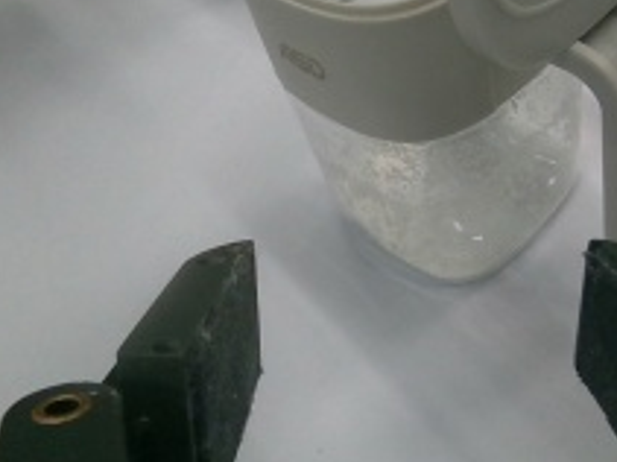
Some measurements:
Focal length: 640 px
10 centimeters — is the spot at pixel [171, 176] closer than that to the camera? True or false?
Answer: False
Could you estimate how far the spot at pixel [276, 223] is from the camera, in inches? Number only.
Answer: 9.4
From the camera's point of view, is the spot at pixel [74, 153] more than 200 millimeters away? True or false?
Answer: True
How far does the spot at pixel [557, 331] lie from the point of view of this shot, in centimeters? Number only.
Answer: 17.9
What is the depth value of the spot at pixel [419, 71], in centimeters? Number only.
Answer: 13.2
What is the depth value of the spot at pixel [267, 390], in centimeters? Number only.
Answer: 19.9
